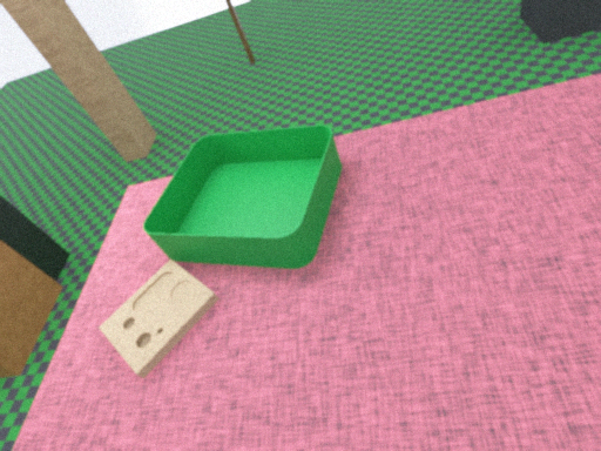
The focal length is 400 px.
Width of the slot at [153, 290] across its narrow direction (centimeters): 3.8
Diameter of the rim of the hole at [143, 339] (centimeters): 2.8
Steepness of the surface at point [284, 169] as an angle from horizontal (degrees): 0
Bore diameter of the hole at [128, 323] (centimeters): 2.3
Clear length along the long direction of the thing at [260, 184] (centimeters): 32.5
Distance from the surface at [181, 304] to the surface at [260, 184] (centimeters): 31.3
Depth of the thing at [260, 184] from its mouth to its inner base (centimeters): 8.6
